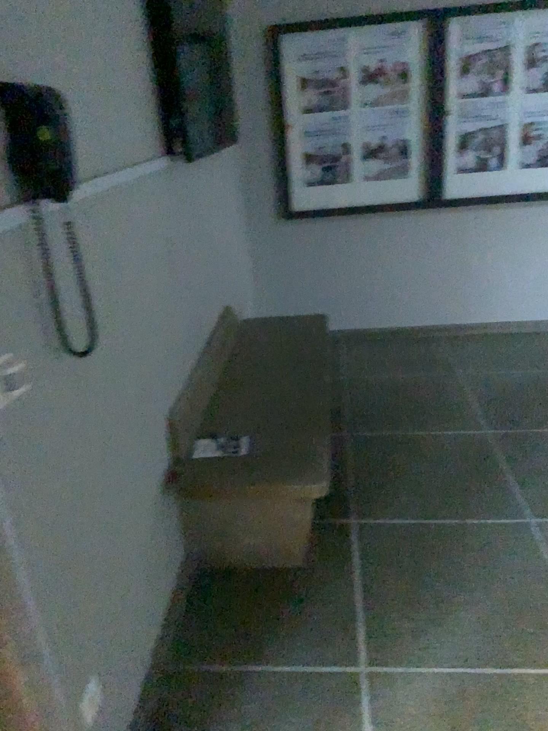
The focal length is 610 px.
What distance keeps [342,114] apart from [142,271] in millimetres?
2457

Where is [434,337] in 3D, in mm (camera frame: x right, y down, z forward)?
(1105, -141, 4188)

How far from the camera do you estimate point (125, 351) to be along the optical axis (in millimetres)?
1671

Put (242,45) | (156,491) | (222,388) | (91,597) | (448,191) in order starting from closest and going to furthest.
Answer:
1. (91,597)
2. (156,491)
3. (222,388)
4. (242,45)
5. (448,191)

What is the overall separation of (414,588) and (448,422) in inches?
46.7

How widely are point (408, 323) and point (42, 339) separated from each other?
340 centimetres

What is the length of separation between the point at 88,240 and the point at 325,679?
1396 millimetres

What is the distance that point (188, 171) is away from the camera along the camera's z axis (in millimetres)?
2355

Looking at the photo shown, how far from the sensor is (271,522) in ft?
7.27

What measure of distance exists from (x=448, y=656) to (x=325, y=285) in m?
2.78

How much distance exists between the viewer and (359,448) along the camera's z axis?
2930 mm

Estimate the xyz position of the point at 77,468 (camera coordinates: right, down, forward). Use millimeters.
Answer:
(-440, 249, 1372)

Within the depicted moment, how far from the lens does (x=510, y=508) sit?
2443 millimetres

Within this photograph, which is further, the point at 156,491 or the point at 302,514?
the point at 302,514

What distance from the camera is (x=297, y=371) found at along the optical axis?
2.73 metres

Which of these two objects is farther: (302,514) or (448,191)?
(448,191)

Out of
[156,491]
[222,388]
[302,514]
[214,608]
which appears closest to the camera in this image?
[156,491]

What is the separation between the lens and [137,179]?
181cm

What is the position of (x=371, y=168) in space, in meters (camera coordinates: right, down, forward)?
(0.63, -1.21, 3.90)

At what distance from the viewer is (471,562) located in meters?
2.18

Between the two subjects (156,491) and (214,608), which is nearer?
(156,491)

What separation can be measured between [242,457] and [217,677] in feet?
2.21

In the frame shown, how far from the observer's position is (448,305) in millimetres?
4199
